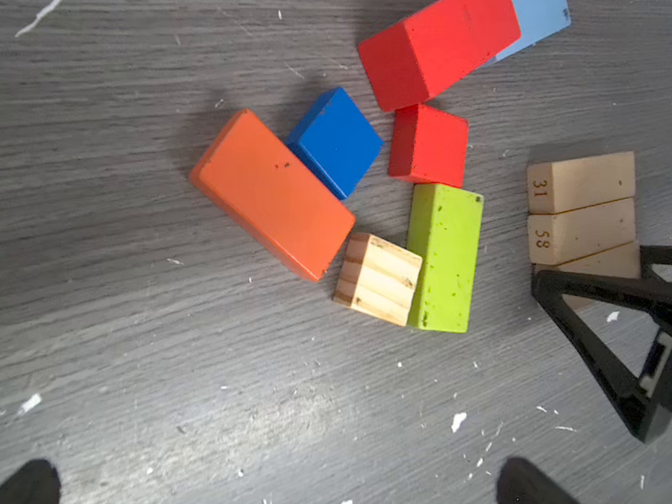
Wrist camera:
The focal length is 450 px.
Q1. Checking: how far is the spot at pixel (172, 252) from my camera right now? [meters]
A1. 0.155 m or so.

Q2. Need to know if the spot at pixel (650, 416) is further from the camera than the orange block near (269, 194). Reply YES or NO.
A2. YES.

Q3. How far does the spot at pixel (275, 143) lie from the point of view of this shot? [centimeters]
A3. It's roughly 15.8 cm from the lens.

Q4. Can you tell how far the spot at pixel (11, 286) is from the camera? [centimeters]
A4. Somewhere near 12.7 cm.

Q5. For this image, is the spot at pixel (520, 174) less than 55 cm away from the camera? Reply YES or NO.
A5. YES.

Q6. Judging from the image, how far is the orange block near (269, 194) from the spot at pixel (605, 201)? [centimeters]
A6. Around 20.5 cm, point to point.

